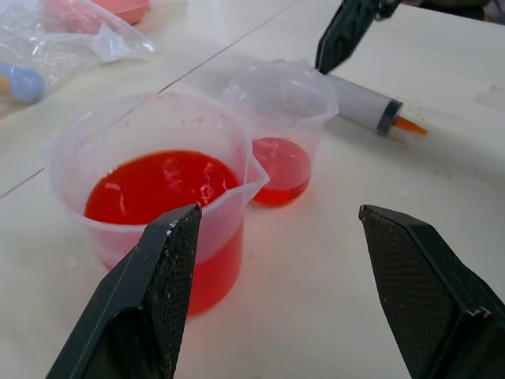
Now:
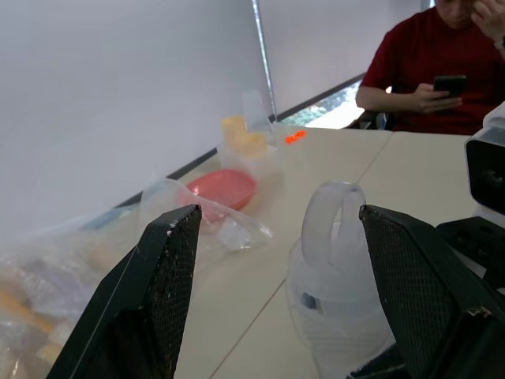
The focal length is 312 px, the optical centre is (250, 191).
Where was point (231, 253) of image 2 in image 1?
[106, 65]
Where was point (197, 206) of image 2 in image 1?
on the gripper
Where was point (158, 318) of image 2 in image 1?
on the gripper
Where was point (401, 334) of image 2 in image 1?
on the gripper
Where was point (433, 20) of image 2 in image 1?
out of view
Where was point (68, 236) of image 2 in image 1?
out of view
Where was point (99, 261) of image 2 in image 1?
out of view
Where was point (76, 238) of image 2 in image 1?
out of view
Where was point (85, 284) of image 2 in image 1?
out of view
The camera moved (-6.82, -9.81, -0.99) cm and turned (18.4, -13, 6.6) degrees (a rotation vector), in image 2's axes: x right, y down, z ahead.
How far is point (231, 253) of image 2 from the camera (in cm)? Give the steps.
Match in image 1: (106, 65)
Lens distortion: small
With the camera's turn undone = (106, 65) rotated by (-18.4, 13, -6.6) degrees = (185, 187)
Disparity in y = 187 − 253 = -66 px
Pixels from centre = 187 − 191 = -4 px
Depth = (focal length × move down − pixels from centre × move ahead) ÷ disparity = (312 × (-9.81) − (-4) × (-0.99)) ÷ (-66) = (-3060.72 − 3.96) ÷ (-66) = -3064.68 ÷ (-66) = 46.4 cm
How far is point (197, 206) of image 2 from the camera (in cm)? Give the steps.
Match in image 1: it moves with the camera, so can't triangulate
Depth ≈ 9.7 cm
